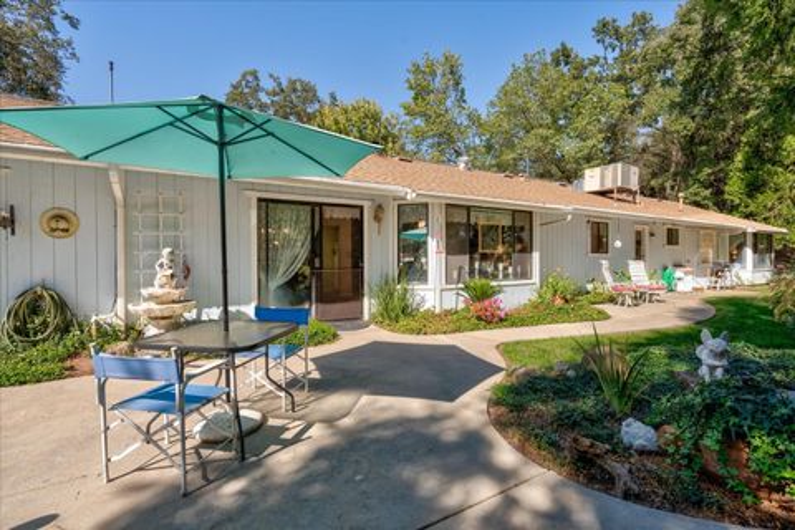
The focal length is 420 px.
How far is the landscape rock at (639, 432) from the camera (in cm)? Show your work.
Endpoints: (619, 427), (658, 445)
Actual size: about 31.8 cm
Size in the image = sqrt((658 - 619)^2 + (445 - 427)^2) = 43 px
Distance = focal length * actual size / size in the image = 420 * 31.8 / 43 = 310.6 cm
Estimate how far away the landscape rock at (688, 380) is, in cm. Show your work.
Endpoints: (676, 371), (694, 387)
Actual size: about 24.8 cm
Size in the image = sqrt((694 - 676)^2 + (387 - 371)^2) = 24 px
Distance = focal length * actual size / size in the image = 420 * 24.8 / 24 = 434.0 cm
